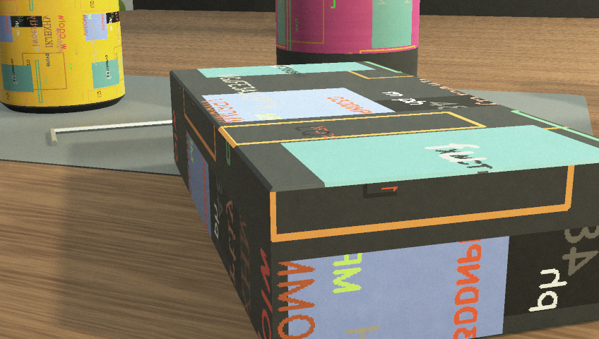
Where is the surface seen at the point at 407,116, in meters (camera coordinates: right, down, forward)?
(0.031, -0.015, 0.215)

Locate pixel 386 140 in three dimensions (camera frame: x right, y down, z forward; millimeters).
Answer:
(22, -7, 186)

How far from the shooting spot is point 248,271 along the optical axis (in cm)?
17.6

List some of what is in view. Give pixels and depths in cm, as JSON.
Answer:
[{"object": "hex key", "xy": [104, 128], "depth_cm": 38.8}]

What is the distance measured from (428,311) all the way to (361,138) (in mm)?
48

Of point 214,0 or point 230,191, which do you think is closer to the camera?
point 230,191

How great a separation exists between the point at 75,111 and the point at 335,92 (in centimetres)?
23.1

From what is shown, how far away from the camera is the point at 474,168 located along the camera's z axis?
6.29 inches

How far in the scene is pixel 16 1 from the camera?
414 mm

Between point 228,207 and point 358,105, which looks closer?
point 228,207

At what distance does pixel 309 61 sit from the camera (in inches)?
14.70

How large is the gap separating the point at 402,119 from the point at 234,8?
3.949ft

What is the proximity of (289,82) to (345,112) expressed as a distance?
0.062m

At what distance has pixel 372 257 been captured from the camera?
0.157m

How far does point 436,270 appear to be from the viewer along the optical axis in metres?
0.162

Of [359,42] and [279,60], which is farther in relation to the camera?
[279,60]

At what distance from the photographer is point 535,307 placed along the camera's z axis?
0.172 m

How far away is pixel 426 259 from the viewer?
0.527 ft
